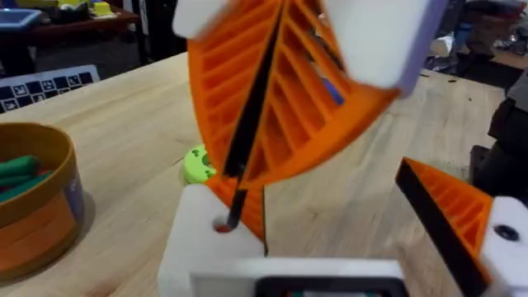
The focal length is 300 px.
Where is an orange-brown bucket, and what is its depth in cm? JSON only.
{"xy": [41, 214], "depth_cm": 26.0}
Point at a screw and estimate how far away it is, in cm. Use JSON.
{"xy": [506, 232], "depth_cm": 12.7}
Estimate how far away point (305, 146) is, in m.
0.11
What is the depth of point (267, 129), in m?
0.12
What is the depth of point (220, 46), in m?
0.14
